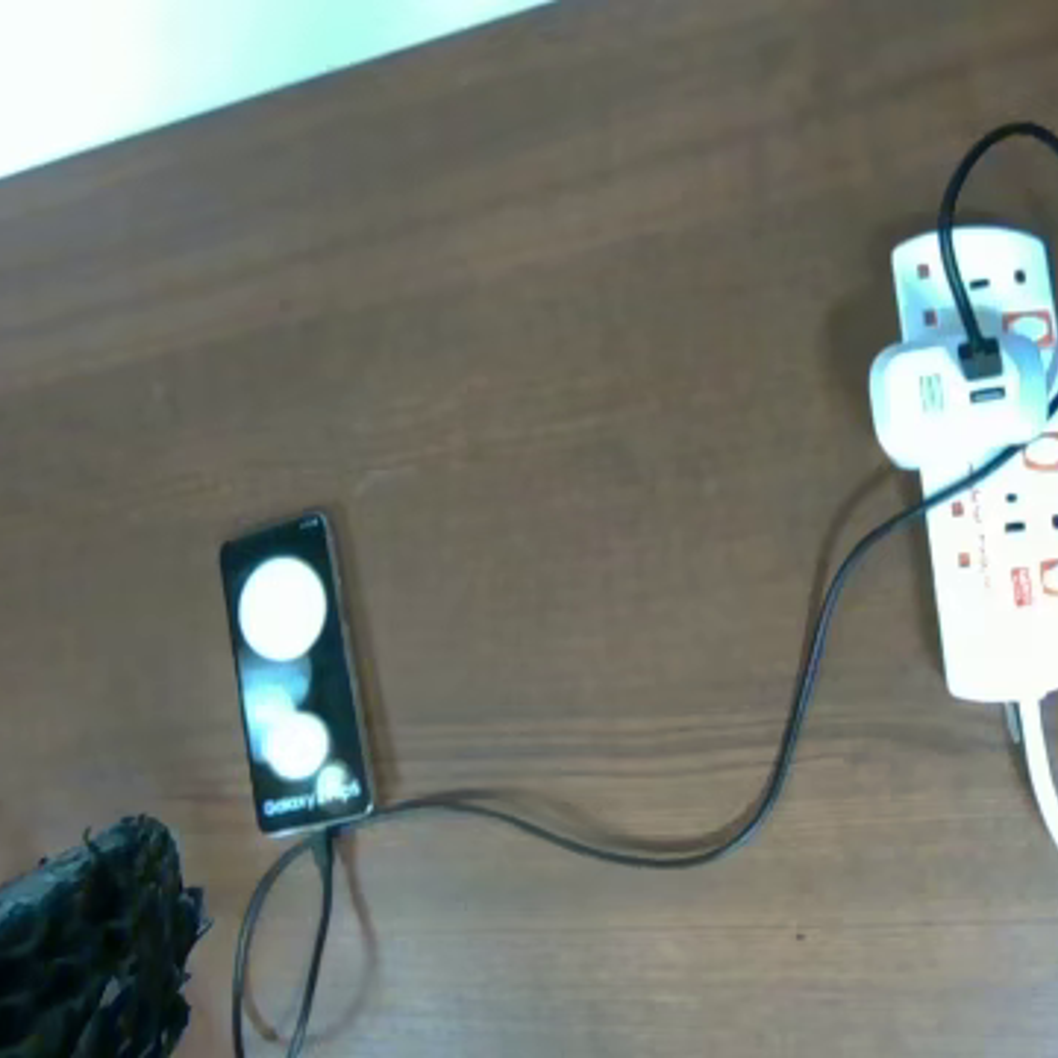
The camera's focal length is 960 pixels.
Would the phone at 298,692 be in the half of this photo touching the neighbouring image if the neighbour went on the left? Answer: yes
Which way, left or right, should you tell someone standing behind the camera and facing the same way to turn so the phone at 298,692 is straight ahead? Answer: left
